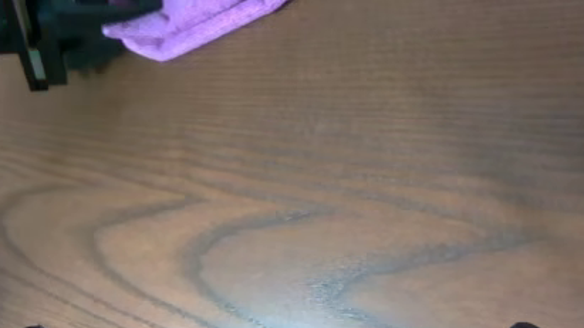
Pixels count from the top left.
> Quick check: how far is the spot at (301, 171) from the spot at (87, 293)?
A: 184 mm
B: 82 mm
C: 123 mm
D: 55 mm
A: 184 mm
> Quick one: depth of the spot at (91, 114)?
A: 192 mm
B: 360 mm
B: 360 mm
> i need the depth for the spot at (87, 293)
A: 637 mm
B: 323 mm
B: 323 mm
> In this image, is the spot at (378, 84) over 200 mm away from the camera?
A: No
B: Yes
B: Yes
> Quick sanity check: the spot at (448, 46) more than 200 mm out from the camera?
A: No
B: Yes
B: Yes
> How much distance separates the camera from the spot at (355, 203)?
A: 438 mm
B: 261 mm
B: 261 mm
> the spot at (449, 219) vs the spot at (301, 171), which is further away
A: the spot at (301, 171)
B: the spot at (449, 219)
A: the spot at (301, 171)
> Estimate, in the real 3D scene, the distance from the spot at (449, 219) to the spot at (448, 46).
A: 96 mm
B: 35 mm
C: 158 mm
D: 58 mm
A: 96 mm
